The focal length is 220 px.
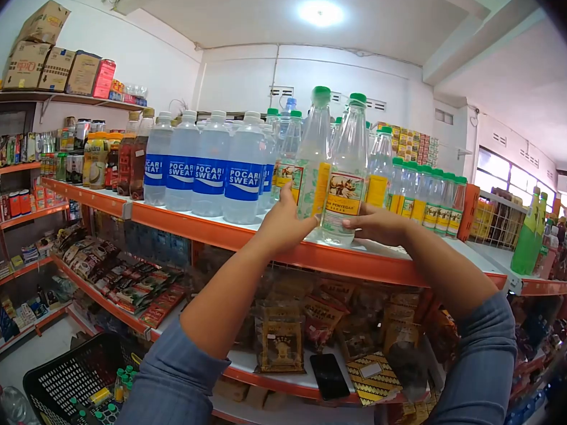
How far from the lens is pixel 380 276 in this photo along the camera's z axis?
0.342 m

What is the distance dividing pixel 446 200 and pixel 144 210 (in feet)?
2.562

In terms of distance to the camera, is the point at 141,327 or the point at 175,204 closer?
the point at 175,204

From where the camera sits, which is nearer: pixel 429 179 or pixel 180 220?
pixel 180 220

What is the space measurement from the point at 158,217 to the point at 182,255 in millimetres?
526

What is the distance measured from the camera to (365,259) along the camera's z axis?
34.2 cm

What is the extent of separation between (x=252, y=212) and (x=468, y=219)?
695 mm

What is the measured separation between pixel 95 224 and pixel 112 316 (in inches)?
24.26

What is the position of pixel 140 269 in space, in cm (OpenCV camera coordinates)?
(-54.7, 22.1, 70.1)

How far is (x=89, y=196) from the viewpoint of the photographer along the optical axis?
1.477ft

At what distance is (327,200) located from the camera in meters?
0.366

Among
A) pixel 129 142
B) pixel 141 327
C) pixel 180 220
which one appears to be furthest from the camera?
pixel 141 327

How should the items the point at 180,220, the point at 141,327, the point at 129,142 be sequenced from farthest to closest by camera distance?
the point at 141,327, the point at 129,142, the point at 180,220

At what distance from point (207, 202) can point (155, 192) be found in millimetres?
121

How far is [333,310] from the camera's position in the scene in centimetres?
62.0

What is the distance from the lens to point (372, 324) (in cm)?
65.7

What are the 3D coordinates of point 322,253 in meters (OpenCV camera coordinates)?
(0.063, 0.067, 0.351)

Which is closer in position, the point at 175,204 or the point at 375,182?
the point at 175,204

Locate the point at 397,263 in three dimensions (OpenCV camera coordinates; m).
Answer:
(0.194, 0.085, 0.332)

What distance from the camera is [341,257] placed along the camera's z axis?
0.347m

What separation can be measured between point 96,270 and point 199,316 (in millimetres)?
749

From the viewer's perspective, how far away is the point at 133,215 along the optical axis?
41.2 cm

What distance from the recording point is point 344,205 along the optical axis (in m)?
0.343
